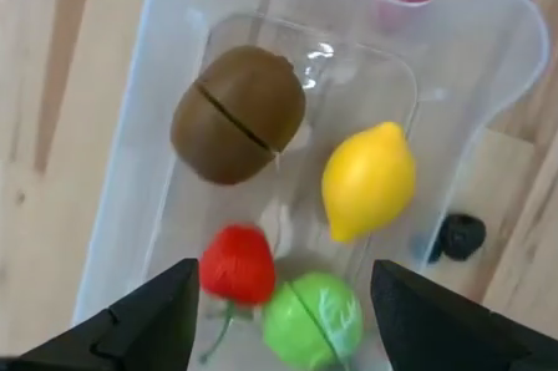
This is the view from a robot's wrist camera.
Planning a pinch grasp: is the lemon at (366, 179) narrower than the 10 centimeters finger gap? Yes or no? yes
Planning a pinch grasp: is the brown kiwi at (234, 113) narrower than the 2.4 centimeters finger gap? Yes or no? no
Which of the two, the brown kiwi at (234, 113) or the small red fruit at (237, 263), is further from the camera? small red fruit
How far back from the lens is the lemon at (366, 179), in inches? 7.2
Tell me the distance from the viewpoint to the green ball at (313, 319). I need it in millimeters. 193
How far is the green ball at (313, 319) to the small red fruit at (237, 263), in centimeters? 4.5
